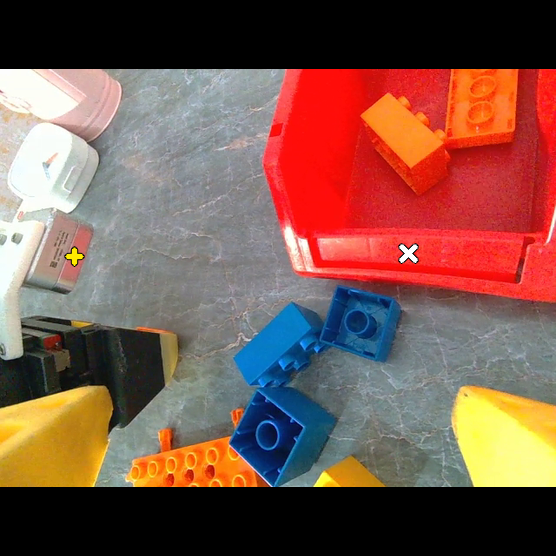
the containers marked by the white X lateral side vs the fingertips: Right
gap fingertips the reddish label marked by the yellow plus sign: 15.7 cm
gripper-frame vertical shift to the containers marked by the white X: Up 1.4 cm
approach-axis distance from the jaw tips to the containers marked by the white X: 7.3 cm
